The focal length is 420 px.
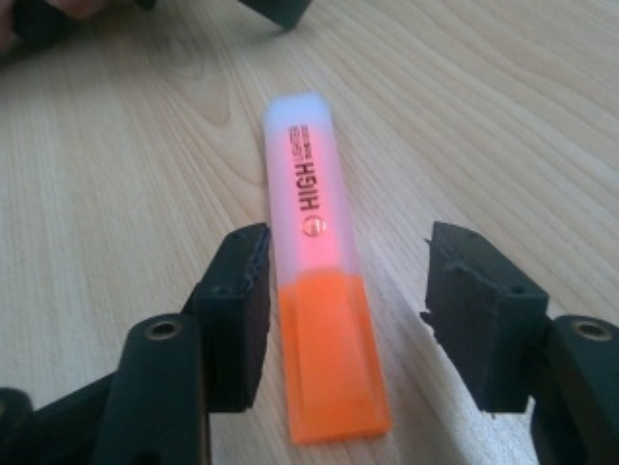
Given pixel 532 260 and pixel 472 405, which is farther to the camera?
pixel 532 260

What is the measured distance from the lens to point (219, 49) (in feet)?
0.684

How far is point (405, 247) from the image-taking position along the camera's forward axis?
13.4cm

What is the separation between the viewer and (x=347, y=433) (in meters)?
0.098

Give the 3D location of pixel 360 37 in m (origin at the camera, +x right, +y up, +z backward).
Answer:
(0.025, 0.093, -0.201)

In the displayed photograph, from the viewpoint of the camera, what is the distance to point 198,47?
211mm

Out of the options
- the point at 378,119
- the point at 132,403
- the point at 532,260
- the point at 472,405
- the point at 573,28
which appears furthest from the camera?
the point at 573,28

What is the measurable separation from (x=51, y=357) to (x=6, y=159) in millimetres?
101

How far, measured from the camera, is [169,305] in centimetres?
13.1

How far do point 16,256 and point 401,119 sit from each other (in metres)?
0.151

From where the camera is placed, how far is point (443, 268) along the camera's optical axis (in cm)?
8.8

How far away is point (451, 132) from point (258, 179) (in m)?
0.076

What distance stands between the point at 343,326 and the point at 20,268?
11.6cm

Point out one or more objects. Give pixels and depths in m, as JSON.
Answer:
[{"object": "highlighter", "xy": [316, 291], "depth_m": 0.113}]

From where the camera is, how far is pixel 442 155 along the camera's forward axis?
0.504 ft

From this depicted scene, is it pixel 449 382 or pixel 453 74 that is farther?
pixel 453 74

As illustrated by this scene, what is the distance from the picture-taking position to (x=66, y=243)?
150 millimetres

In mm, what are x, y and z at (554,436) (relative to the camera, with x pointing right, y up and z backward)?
(38, -32, -64)
